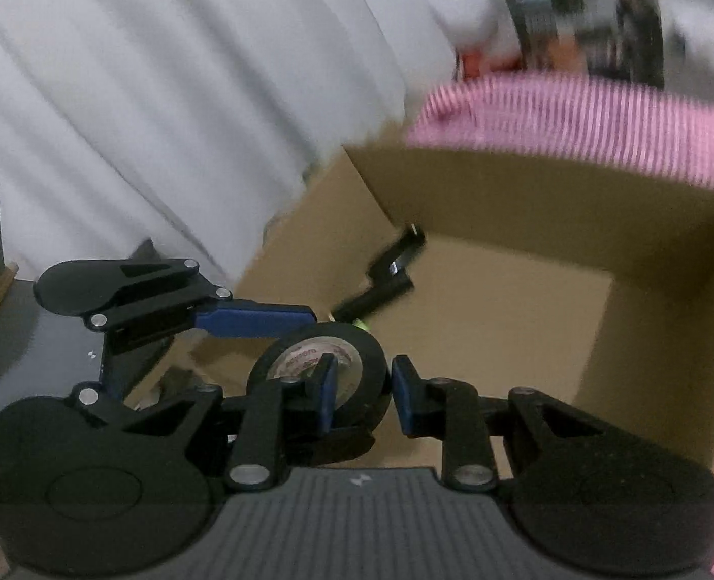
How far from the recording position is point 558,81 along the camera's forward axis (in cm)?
31.5

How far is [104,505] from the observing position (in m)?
0.044

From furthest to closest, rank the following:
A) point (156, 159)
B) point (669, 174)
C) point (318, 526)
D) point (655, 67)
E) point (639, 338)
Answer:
point (156, 159) > point (655, 67) > point (639, 338) > point (669, 174) > point (318, 526)

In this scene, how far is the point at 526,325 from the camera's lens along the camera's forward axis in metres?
0.237

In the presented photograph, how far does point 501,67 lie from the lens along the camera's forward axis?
1.015 metres

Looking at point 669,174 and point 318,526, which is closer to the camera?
point 318,526

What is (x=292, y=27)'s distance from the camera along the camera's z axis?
1014mm

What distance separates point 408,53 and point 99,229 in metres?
1.218

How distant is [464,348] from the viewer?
252mm

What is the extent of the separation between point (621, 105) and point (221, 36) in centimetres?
109.1

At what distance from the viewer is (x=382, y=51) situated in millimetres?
1233

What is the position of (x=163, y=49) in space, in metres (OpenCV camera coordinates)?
(-0.551, -0.675, 0.804)

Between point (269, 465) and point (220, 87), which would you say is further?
point (220, 87)

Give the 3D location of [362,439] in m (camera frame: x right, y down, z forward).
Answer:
(0.002, 0.052, 0.124)

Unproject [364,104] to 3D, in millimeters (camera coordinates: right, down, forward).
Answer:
(27, -675, 1267)

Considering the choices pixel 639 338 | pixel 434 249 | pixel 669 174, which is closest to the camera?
pixel 669 174

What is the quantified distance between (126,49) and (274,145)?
1.947ft

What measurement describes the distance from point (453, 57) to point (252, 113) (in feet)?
2.483

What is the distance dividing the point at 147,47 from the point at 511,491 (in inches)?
46.23

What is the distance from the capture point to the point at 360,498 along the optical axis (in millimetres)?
55

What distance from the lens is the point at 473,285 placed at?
0.275m

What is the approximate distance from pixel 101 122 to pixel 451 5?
49.86 inches

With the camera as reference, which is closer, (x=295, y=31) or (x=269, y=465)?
(x=269, y=465)
